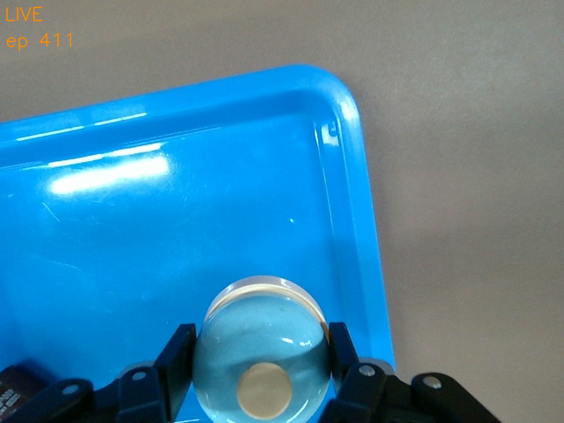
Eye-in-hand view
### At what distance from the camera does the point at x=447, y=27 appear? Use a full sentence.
Seen from the camera, the point at x=447, y=27 lies at a depth of 21.7cm.

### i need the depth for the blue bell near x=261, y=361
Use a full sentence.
The blue bell near x=261, y=361 is at a depth of 12.4cm.

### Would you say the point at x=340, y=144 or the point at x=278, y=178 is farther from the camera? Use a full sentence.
Depth comparison of the point at x=340, y=144 and the point at x=278, y=178: the farther is the point at x=278, y=178.

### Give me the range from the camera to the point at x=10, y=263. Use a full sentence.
The range from the camera to the point at x=10, y=263 is 24.9cm.

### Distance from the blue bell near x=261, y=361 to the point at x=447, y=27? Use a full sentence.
The segment joining the point at x=447, y=27 and the blue bell near x=261, y=361 has a length of 22.7cm.

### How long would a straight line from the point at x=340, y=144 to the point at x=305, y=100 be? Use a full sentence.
The vector from the point at x=340, y=144 to the point at x=305, y=100 has a length of 3.5cm.

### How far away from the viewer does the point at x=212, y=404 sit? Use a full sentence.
From the viewpoint of this photo, the point at x=212, y=404 is 12.7cm away.

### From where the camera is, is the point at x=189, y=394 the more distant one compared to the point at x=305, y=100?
yes

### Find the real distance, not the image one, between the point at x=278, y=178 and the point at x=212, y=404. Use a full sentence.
Going straight from the point at x=278, y=178 to the point at x=212, y=404 covers 14.3cm.

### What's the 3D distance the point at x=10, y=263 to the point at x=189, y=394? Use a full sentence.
Between the point at x=10, y=263 and the point at x=189, y=394, the distance is 16.5cm.

